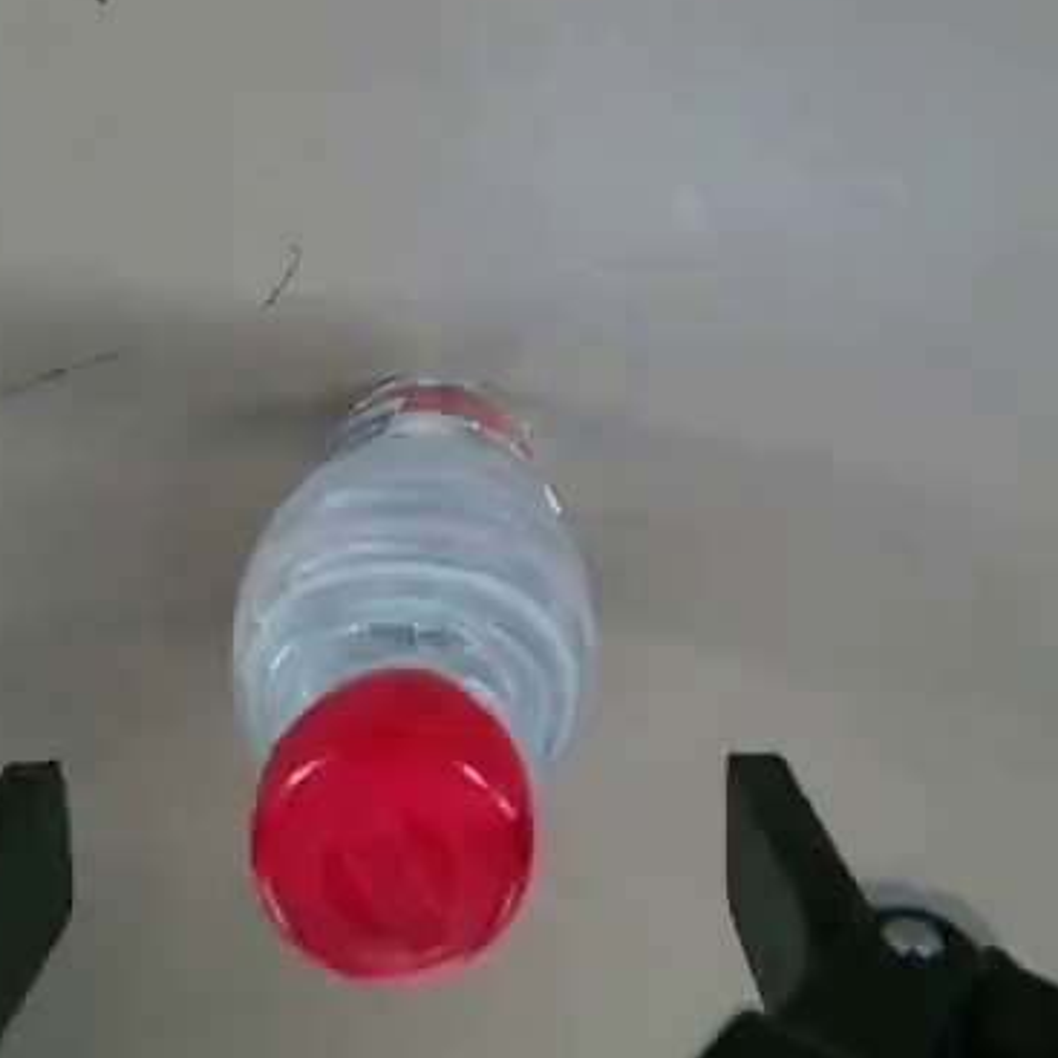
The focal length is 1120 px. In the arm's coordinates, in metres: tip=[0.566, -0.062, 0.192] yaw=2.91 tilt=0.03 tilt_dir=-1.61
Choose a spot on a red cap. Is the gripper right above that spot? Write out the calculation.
Red cap: pixel (390, 814)
Where the gripper would land: (406, 764)
Error right in the picture ≈ 0.000 m
Error up in the picture ≈ 0.009 m (measured parallel to the ground, though from here the point appears below the landing spot)
Picture right, in the arm's axes = (cos(yaw), sin(yaw)) = (cos(2.91), sin(2.91)) = (-0.973, 0.230)
Picture up, in the arm's axes = (-sin(yaw), cos(yaw)) = (-0.230, -0.973)
Move = error right × picture right + error up × picture up = 0.000 × (-0.973, 0.230) + 0.009 × (-0.230, -0.973) = (-0.002, -0.009) m
Target = tip + move = (0.566, -0.062) + (-0.002, -0.009) = (0.564, -0.071) m
Length of the move = √((-0.002)² + (-0.009)²) = 0.009 m
Lined up (within 0.02 m)? 0.009 < 0.02, so yes
